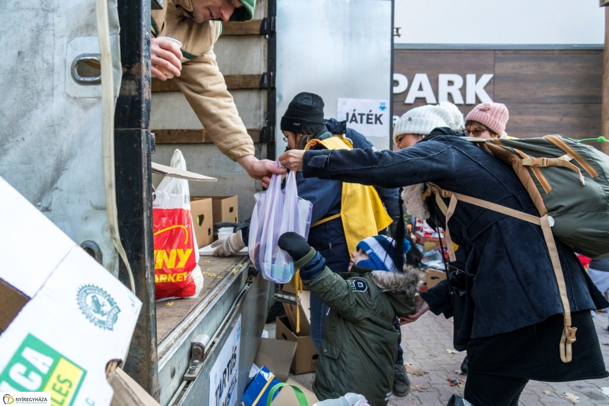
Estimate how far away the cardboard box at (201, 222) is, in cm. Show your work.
Opposite edges: (199, 196), (201, 247)
Physical size ≈ 35.5 cm
Size in pixels = √((201 − 199)² + (247 − 196)²) = 51 px
Focal length ≈ 420 px
Depth = focal length × physical size ÷ size in pixels = 420 × 35.5 ÷ 51 = 292.4 cm
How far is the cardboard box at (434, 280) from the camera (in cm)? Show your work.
Opposite edges: (419, 291), (445, 272)
Physical size ≈ 36.7 cm
Size in pixels = √((445 − 419)² + (291 − 272)²) = 32 px
Depth = focal length × physical size ÷ size in pixels = 420 × 36.7 ÷ 32 = 481.7 cm
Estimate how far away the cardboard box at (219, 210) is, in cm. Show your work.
Opposite edges: (190, 200), (237, 200)
Physical size ≈ 37.1 cm
Size in pixels = 237 − 190 = 47 px
Depth = focal length × physical size ÷ size in pixels = 420 × 37.1 ÷ 47 = 331.5 cm
